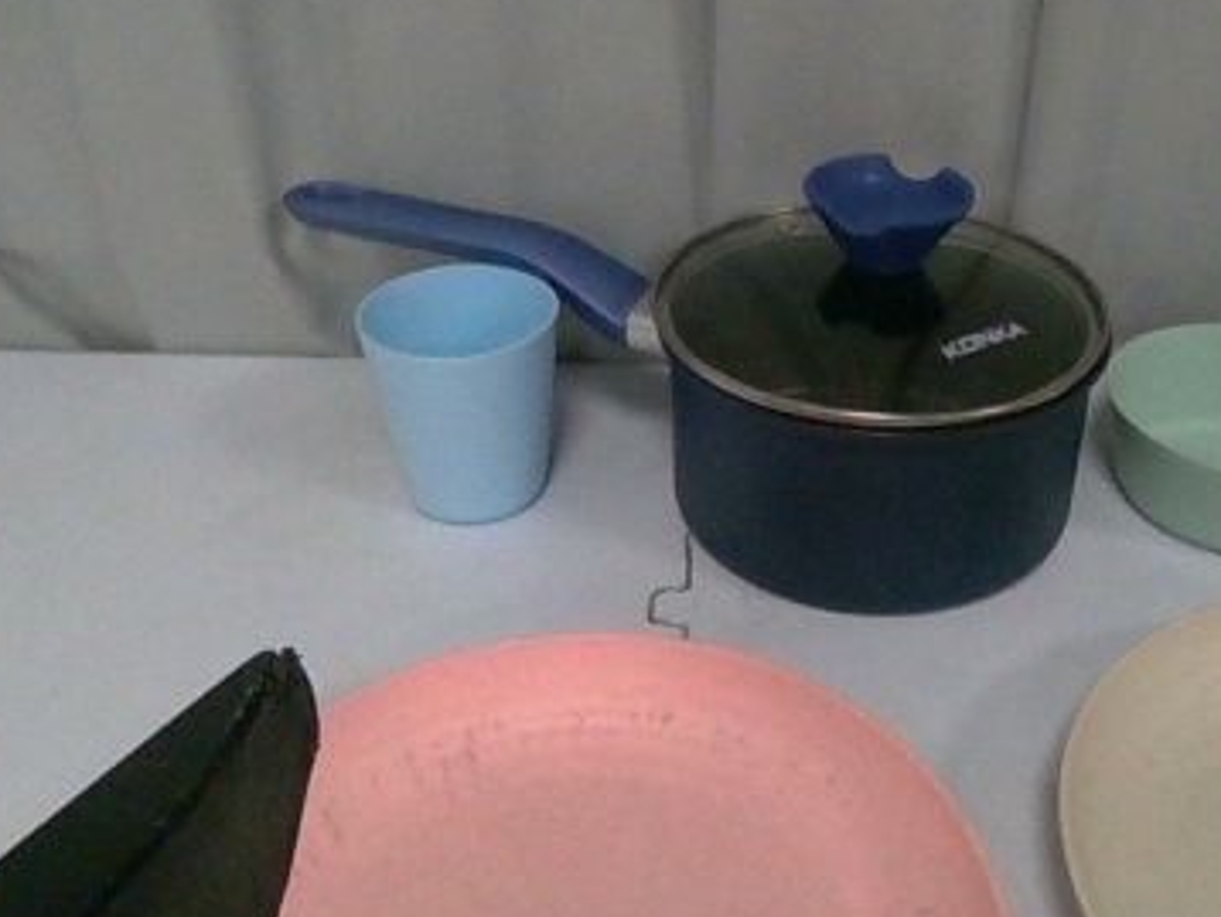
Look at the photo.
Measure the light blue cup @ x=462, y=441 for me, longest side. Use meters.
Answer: Approx. 0.104 meters.
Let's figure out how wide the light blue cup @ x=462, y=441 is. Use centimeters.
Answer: Approx. 6.3 centimeters.
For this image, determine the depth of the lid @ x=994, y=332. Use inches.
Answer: Approx. 19.2 inches.
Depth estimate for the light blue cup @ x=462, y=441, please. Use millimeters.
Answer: Approx. 519 millimeters.
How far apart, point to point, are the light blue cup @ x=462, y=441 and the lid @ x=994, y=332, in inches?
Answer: Approx. 8.0 inches.
